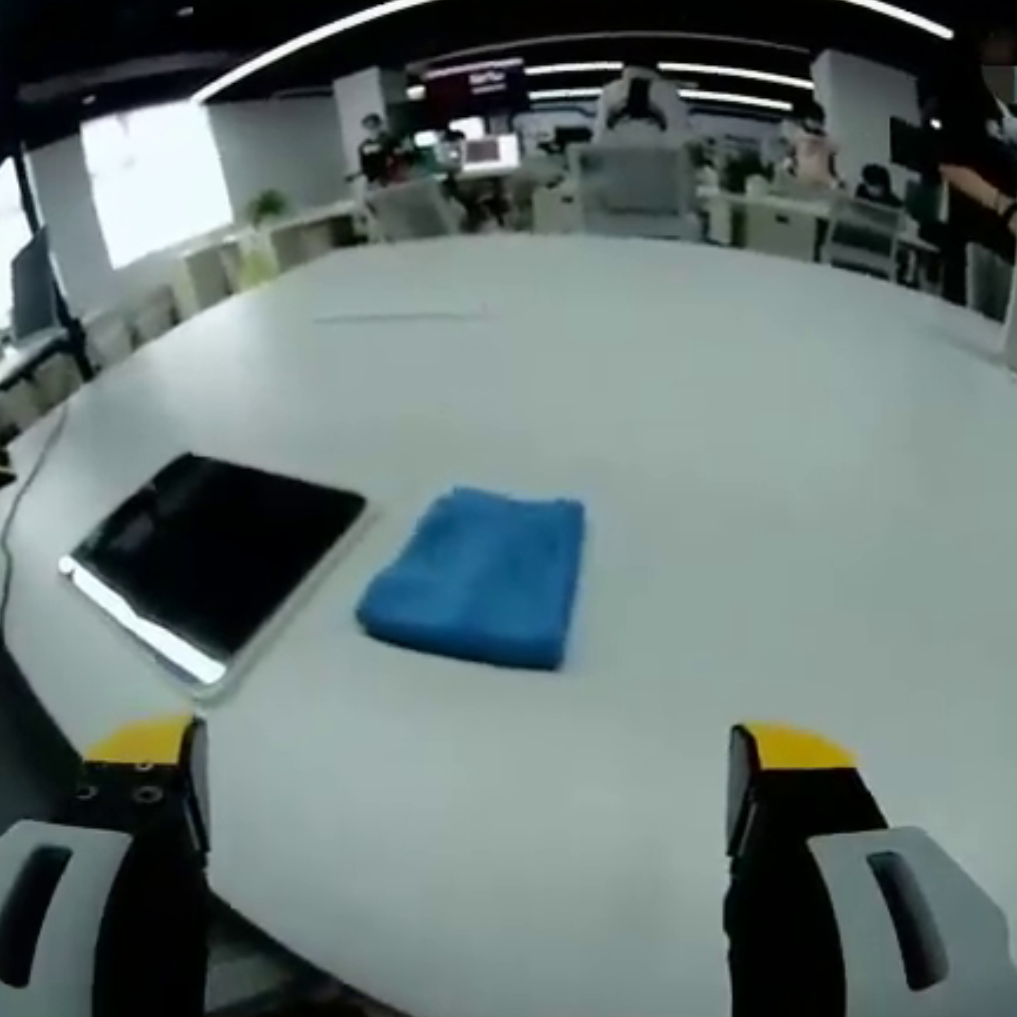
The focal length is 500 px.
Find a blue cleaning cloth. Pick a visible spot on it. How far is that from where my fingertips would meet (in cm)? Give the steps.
Where the fingertips would meet: at (484, 708), depth ~ 12.8 cm
Blue cleaning cloth: at (479, 587), depth ~ 22.9 cm
Forward = object depth - fingertip depth = 22.9 - 12.8 = 10.1 cm
Right of the fingertips ~ 0.5 cm
Down from the fingertips ~ -1.7 cm
Distance = sqrt(forward**2 + right**2 + down**2) = sqrt(10.1**2 + 0.5**2 + (-1.7)**2) = 10.3 cm
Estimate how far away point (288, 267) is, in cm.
350.7
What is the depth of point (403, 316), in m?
0.619
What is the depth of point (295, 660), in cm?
22.8
